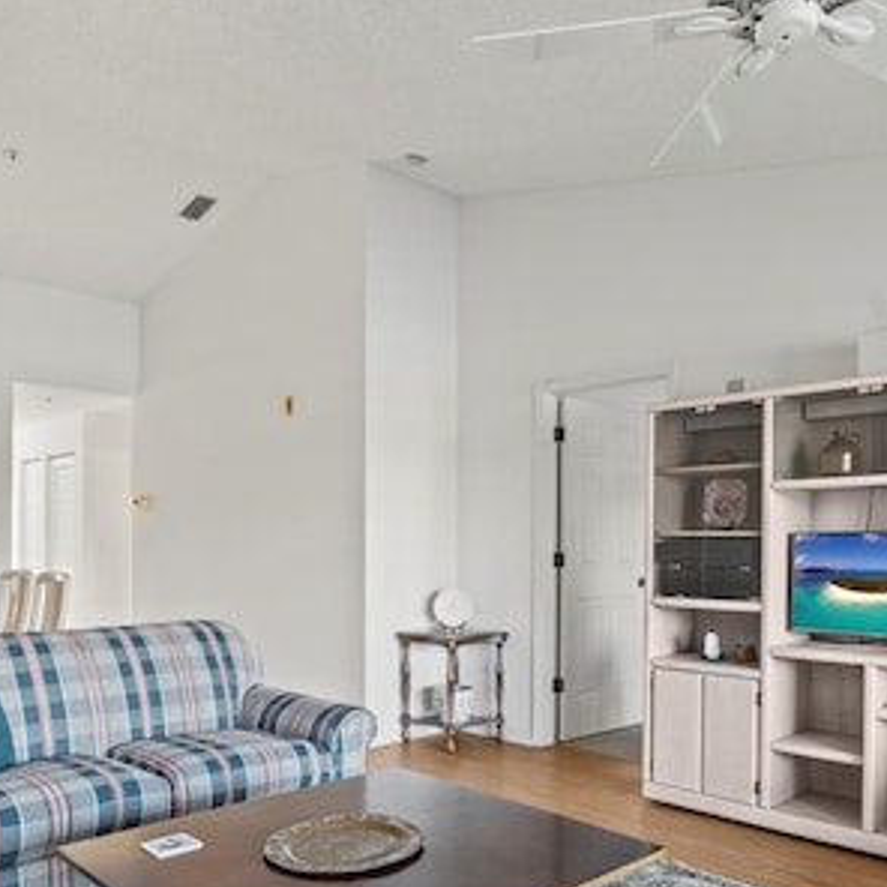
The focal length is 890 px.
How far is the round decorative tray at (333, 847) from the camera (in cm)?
212.7
